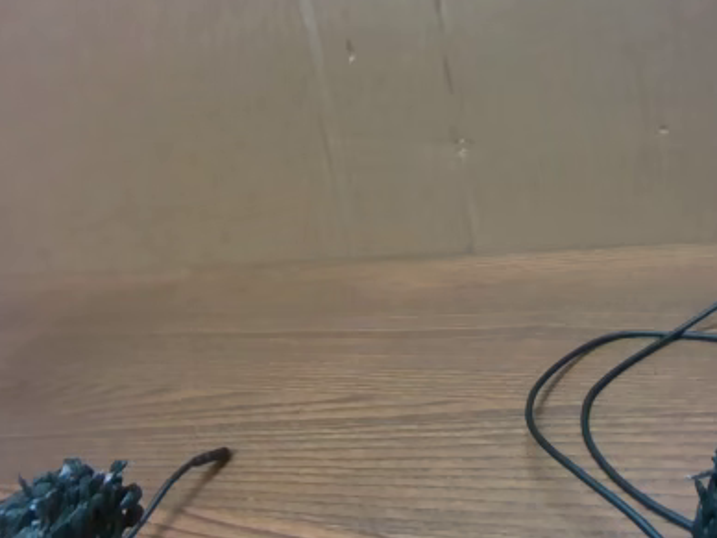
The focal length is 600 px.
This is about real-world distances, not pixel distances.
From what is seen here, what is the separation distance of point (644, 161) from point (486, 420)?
0.312m

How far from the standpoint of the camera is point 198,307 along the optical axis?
2.254ft

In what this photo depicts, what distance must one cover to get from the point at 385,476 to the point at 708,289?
0.315 metres

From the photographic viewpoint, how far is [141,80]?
72.3 centimetres

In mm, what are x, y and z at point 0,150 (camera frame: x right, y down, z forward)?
(-482, -160, 857)

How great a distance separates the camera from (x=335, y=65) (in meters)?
0.625

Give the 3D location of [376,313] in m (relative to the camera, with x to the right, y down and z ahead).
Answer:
(0.018, 0.042, 0.573)

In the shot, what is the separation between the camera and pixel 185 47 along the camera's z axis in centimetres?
68.3

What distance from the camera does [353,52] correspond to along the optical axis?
0.612 m

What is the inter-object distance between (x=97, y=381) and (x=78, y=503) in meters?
0.535

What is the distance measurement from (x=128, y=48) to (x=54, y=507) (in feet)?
2.382

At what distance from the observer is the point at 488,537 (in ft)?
1.016

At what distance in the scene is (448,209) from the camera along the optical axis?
642mm

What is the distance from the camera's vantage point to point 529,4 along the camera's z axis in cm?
53.0

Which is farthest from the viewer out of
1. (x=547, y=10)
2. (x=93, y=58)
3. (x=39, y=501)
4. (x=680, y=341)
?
(x=93, y=58)

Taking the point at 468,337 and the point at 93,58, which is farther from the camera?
the point at 93,58

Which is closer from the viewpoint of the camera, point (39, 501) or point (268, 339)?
point (39, 501)

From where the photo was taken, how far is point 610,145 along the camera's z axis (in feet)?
1.808

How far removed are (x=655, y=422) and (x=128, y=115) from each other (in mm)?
668

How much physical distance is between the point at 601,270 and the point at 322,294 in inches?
11.16

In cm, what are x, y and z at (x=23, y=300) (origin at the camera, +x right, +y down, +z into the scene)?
(-44.8, 4.3, 84.7)

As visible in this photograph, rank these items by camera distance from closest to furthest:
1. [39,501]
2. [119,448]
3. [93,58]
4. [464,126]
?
[39,501] < [119,448] < [464,126] < [93,58]

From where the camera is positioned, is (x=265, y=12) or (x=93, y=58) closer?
(x=265, y=12)
